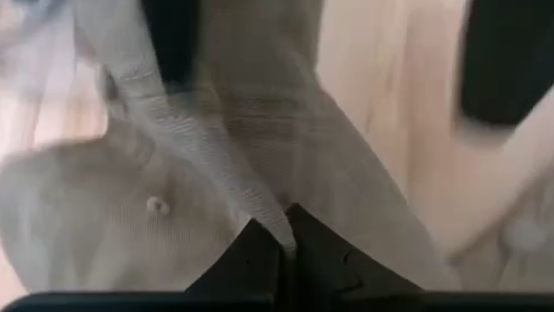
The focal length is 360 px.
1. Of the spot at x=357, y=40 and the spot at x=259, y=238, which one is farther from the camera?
The spot at x=357, y=40.
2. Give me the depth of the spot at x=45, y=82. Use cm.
26.4 centimetres.
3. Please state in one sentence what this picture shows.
The picture shows a blurry close view of a beige fabric item at the dark jaws of a gripper, above a pale wood-toned surface.
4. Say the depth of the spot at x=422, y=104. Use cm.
21.5 centimetres.
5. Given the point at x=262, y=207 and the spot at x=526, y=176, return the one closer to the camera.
The point at x=262, y=207.
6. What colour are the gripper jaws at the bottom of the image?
Black
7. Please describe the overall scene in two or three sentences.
A beige fabric item with folds and a small round detail fills much of the view, and a narrow strip of it reaches down to the dark gripper jaws at the bottom edge. Behind it is a pale, wood-toned surface, with dark shapes visible near the top. Much of the image is blurred.
